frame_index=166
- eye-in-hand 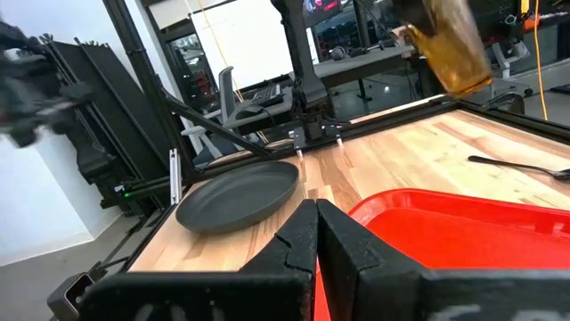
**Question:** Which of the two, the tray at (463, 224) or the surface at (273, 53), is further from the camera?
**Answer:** surface at (273, 53)

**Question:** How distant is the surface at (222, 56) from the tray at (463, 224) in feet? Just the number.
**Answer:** 10.0

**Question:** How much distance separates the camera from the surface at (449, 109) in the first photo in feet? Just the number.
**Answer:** 2.4

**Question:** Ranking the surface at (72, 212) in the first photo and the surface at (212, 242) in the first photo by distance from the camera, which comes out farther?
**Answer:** surface at (72, 212) in the first photo

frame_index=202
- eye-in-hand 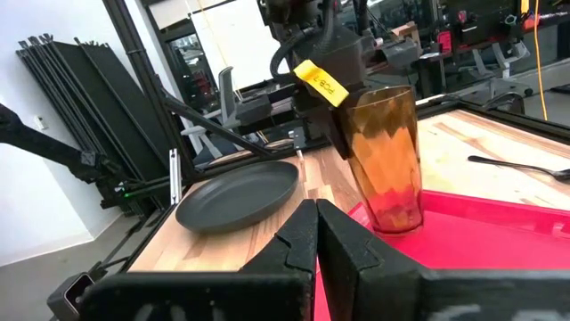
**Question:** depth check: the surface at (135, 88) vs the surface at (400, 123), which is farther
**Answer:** surface at (135, 88)

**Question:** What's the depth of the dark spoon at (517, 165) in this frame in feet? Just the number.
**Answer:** 1.4

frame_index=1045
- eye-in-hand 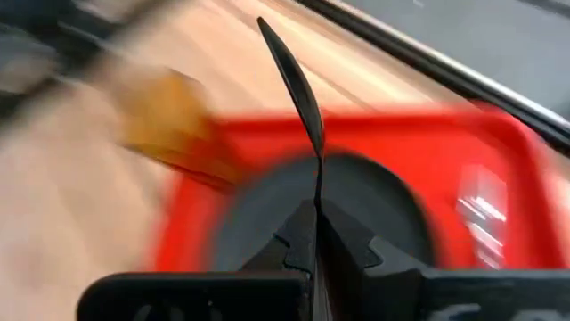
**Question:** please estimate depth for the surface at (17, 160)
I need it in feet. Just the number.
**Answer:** 1.8

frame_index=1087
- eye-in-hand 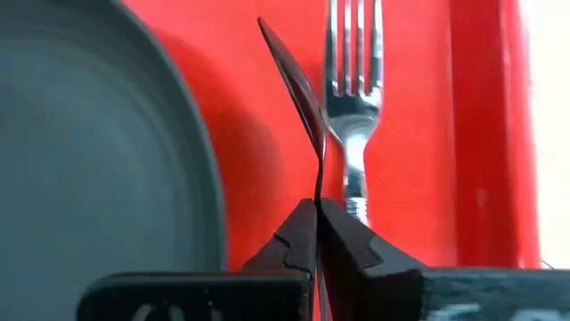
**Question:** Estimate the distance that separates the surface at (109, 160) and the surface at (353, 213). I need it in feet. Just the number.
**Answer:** 0.4

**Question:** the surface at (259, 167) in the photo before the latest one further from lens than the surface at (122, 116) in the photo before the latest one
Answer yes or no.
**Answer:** No.

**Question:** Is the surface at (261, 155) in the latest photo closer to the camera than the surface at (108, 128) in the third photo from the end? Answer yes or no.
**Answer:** Yes.

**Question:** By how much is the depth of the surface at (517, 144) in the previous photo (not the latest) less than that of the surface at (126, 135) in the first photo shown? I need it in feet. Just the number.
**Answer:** 7.7

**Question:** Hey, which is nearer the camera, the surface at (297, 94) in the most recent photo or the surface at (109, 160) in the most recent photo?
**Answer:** surface at (297, 94) in the most recent photo

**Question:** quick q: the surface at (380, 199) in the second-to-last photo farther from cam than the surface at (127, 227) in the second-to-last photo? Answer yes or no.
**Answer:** No.

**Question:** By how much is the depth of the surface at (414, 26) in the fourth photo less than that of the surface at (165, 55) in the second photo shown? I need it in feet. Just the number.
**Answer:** 10.7

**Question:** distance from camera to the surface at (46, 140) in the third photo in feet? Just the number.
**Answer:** 1.8

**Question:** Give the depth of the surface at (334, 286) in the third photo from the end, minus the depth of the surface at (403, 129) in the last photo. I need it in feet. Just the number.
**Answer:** -0.2

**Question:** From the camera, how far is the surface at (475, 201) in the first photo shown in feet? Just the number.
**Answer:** 1.1

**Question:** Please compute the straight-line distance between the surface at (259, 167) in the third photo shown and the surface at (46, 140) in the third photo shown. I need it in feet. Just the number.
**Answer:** 1.5

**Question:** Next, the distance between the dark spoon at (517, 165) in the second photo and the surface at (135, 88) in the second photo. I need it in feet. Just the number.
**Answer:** 11.0

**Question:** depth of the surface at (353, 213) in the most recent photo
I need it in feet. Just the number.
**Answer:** 0.4

